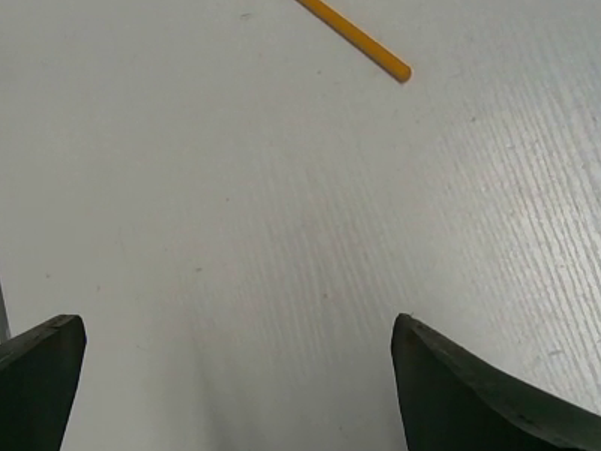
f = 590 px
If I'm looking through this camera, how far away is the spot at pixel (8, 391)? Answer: 0.101 m
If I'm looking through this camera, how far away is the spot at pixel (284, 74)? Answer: 0.323 m
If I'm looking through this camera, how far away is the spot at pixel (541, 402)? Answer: 0.092 m
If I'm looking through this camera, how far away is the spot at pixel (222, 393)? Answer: 0.302 m
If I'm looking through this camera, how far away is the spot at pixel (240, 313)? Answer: 0.306 m
